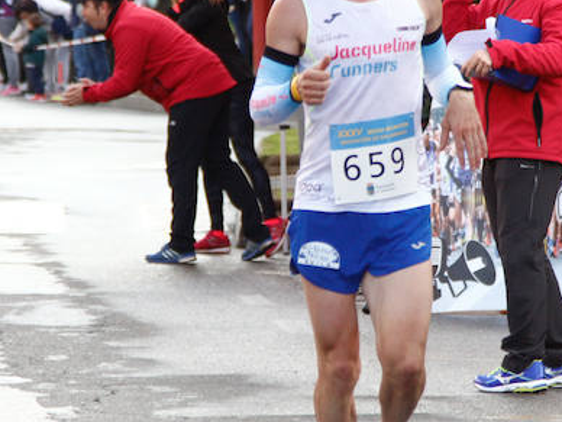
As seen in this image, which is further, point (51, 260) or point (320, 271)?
point (51, 260)

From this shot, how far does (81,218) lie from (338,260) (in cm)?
1006

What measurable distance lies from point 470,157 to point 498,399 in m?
2.71

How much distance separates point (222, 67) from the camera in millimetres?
13480

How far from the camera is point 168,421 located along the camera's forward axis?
8.04m

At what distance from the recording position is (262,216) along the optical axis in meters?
14.1

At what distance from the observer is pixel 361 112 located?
589cm

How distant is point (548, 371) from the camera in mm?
8877

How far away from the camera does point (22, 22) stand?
3000 centimetres

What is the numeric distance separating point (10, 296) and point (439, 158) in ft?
8.41

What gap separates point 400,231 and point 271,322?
501cm

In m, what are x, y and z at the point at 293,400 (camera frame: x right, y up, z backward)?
(0.05, -0.77, -8.49)

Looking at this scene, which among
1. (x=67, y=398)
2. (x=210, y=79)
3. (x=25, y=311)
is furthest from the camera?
(x=210, y=79)

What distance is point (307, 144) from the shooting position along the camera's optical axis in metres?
6.00

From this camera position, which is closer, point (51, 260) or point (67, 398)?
point (67, 398)

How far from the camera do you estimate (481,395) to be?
28.6ft

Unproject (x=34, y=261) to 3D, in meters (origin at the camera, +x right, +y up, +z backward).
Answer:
(-1.57, -0.32, -13.30)

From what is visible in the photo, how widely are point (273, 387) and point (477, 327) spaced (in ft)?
7.12

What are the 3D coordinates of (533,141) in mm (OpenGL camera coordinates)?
(1050, 289, -8654)

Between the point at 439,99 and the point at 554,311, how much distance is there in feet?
9.68

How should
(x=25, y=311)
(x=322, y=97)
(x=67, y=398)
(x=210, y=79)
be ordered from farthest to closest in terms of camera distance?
(x=210, y=79) > (x=25, y=311) > (x=67, y=398) > (x=322, y=97)

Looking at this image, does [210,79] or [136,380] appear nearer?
[136,380]

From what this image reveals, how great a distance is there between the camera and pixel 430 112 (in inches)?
437
